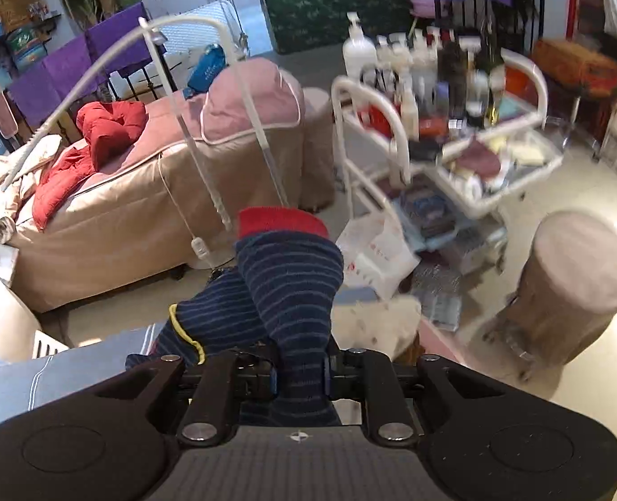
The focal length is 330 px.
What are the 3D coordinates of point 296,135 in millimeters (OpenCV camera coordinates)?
(-39, -381, 1057)

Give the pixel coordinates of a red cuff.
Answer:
(283, 223)

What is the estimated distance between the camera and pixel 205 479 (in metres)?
0.042

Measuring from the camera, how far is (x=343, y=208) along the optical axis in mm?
1511

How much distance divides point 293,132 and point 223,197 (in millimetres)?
326

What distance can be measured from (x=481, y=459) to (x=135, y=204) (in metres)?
1.157

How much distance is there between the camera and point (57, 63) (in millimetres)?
1291

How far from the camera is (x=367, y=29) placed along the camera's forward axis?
9.386 ft

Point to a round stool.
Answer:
(576, 284)

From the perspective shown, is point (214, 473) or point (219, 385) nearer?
point (214, 473)

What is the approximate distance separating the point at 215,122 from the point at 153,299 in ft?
2.701

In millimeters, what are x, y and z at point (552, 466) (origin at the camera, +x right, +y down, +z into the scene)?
(43, 38, 37)

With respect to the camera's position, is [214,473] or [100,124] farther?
[100,124]

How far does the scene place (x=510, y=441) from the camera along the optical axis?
0.153 feet

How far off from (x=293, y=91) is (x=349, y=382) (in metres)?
1.065

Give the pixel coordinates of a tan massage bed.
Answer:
[129,212]

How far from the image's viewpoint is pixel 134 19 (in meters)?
1.323

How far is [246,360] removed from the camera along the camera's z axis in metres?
0.097

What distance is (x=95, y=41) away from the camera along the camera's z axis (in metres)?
1.317

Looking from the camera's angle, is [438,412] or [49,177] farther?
[49,177]
